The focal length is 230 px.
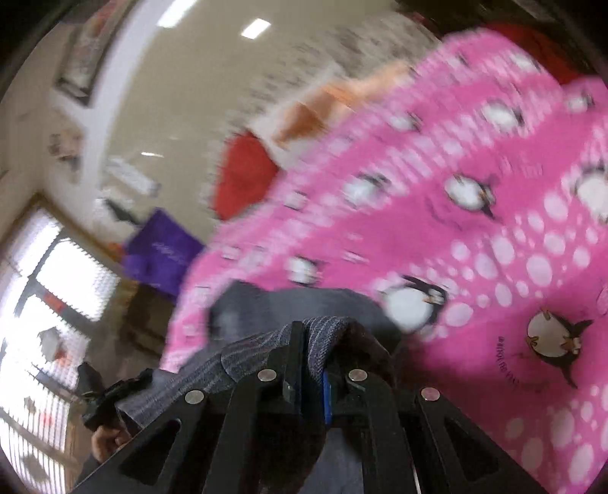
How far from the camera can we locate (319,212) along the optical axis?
0.278 meters

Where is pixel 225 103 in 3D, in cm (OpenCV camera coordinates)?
(-37.3, -76.3, 84.8)

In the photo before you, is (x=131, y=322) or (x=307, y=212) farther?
(x=131, y=322)

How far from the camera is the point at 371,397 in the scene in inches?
2.57

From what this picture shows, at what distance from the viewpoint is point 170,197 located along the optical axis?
147.5 centimetres

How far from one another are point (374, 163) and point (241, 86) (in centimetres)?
92.3

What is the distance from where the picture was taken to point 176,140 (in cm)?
111.4

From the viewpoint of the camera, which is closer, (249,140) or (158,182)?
(249,140)

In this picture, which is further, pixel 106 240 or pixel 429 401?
pixel 106 240

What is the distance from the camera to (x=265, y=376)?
78mm

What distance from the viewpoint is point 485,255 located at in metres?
0.133

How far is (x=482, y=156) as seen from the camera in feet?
0.485

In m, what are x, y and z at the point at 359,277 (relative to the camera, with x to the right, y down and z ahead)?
(0.047, 0.008, 0.202)

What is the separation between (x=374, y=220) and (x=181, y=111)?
53.15 inches

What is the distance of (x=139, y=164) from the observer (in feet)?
4.123

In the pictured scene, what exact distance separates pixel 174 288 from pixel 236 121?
72.6 centimetres

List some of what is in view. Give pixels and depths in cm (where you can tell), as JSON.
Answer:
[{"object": "pink blanket", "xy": [475, 236], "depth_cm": 14.4}, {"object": "bright window", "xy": [49, 304]}]

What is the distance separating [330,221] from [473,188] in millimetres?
153
